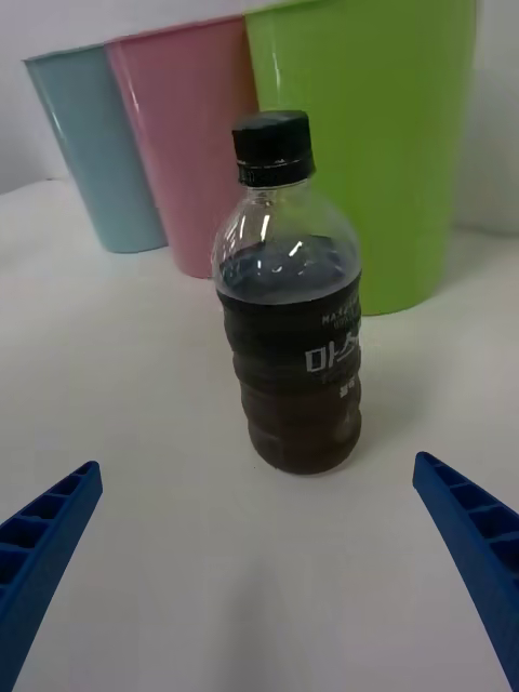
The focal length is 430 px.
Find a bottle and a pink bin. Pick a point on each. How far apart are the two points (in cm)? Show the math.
Bottle: at (287, 279), depth ~ 17.5 cm
Pink bin: at (183, 102), depth ~ 34.7 cm
Gap in the image plane ~ 19.0 cm
Depth gap = 34.7 - 17.5 = 17.2 cm
Distance = sqrt(gap in the image plane**2 + depth gap**2) = sqrt(19.0**2 + 17.2**2) = 25.6 cm
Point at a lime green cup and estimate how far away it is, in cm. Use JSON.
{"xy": [384, 104], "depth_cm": 26.5}
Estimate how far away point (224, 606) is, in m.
0.197
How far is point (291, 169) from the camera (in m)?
0.160
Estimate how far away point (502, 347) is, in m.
0.310
